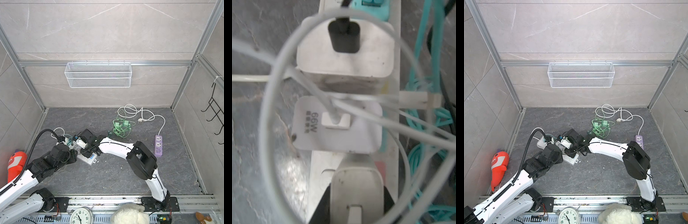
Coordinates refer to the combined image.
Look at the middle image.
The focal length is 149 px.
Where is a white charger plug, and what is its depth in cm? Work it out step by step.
Location: (356, 182)
Opposite edges: (330, 192), (384, 193)
Apparent span = sqrt((384 - 330)^2 + (193 - 192)^2) = 54 px
Physical span: about 2.6 cm
Distance = focal length * physical span / apparent span = 149 * 2.6 / 54 = 7.2 cm
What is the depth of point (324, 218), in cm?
6.8
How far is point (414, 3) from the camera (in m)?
0.181
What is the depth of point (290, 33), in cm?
18.1
